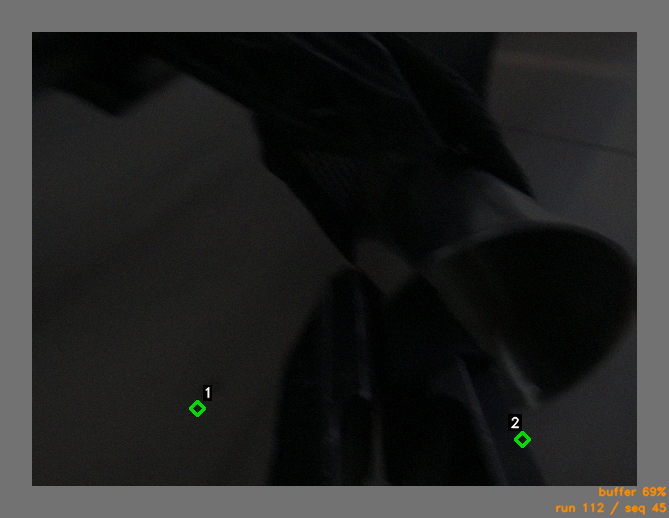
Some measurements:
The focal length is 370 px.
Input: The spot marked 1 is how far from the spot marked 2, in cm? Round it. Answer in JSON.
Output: {"value_cm": 10}
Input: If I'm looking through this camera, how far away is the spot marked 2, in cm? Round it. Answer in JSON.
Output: {"value_cm": 5}
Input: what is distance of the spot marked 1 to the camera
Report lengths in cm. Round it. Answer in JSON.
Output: {"value_cm": 12}
